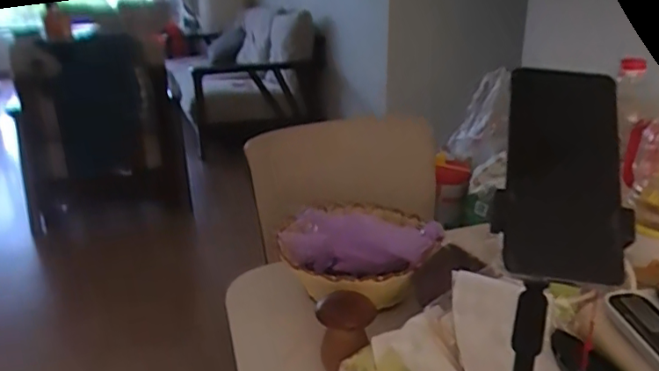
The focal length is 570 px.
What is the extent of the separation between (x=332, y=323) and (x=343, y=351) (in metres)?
0.03

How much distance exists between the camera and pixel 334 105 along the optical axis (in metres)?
2.54

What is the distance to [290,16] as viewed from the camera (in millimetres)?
2151

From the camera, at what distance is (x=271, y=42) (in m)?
2.19

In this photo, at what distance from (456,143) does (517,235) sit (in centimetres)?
113.6

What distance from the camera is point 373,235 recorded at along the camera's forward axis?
0.67 meters

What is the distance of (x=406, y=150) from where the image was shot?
124.6 cm

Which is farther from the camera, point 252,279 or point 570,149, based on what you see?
point 252,279

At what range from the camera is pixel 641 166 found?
681mm

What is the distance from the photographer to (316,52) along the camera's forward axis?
2.33 metres

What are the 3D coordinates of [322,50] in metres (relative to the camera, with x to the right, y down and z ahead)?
(-0.027, -0.558, 2.355)

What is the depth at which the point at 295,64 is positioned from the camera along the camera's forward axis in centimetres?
230.7

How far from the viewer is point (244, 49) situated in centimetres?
222.4

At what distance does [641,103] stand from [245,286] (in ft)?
1.81

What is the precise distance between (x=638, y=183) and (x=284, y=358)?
1.542 feet

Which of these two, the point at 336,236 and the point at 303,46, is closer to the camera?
the point at 336,236

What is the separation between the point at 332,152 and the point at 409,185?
22.9cm

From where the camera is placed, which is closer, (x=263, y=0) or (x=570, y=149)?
(x=570, y=149)

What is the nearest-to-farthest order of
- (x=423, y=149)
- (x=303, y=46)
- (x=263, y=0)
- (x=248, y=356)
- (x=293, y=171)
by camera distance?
(x=248, y=356)
(x=293, y=171)
(x=423, y=149)
(x=263, y=0)
(x=303, y=46)

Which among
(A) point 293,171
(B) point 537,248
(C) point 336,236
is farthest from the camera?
(A) point 293,171

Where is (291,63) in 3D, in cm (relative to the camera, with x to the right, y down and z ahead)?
(-15.4, -49.2, 229.9)

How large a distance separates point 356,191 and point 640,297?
0.70m

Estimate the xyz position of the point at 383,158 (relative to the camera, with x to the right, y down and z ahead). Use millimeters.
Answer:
(117, -58, 1235)
